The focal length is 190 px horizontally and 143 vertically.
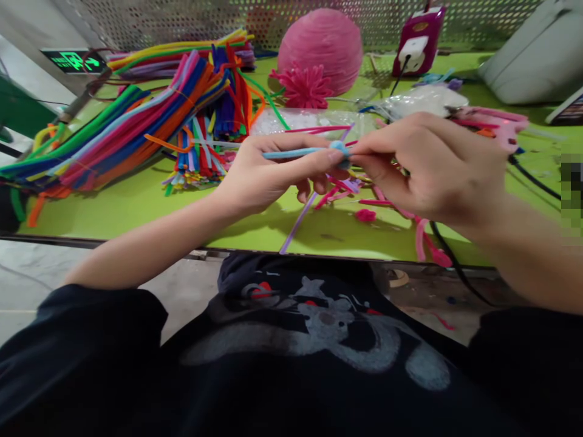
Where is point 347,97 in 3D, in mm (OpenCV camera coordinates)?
(109, -315, 384)

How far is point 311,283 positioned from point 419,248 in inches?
6.63

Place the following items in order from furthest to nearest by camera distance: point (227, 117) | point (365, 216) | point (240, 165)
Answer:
point (227, 117) > point (365, 216) > point (240, 165)

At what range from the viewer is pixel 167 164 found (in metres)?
0.312

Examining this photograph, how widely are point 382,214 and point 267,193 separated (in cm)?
17.9

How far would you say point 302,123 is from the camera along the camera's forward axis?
0.337 m

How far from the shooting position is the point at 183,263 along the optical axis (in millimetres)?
1064

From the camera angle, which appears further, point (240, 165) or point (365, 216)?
point (365, 216)

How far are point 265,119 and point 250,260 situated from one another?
1.187 feet

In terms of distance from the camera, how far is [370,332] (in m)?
0.190

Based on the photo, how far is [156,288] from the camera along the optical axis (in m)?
0.974

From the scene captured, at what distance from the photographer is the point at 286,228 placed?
248mm

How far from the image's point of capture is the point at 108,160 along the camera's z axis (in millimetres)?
262

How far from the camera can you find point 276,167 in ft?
0.466

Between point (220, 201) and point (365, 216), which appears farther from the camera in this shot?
point (365, 216)

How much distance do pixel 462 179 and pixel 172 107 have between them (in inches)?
14.48

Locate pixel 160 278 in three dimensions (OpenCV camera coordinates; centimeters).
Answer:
(-73.4, 44.8, 102.2)

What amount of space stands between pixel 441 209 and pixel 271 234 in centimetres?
17.2

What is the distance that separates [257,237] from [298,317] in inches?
4.90

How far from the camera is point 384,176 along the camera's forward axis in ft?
0.471

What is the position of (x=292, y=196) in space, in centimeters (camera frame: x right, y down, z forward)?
(0.1, -4.3, 28.0)

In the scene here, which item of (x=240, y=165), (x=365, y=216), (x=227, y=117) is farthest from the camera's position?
(x=227, y=117)
